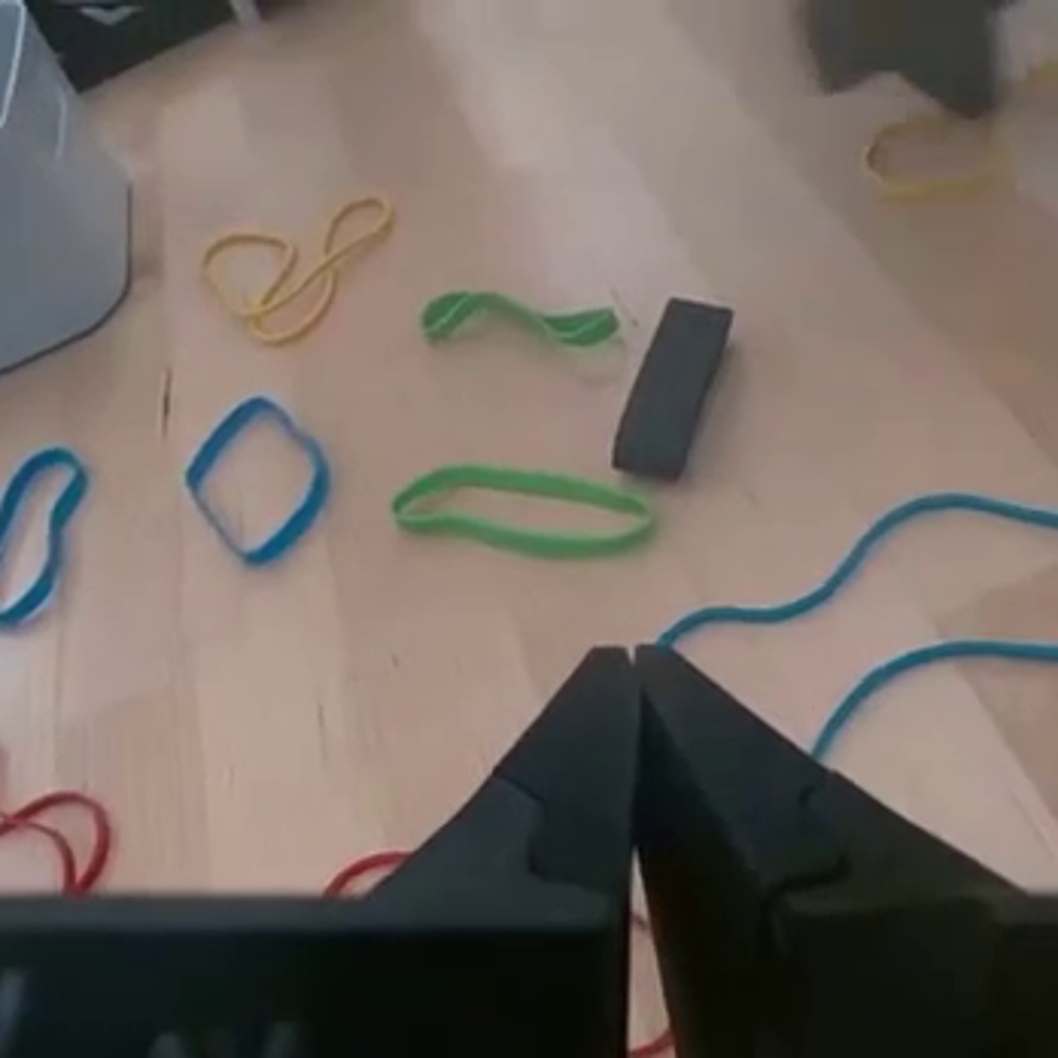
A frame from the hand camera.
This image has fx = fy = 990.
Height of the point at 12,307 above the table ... 2.8 centimetres
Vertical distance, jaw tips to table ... 11.9 centimetres
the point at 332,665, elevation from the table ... 0.0 centimetres
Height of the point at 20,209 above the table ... 5.8 centimetres
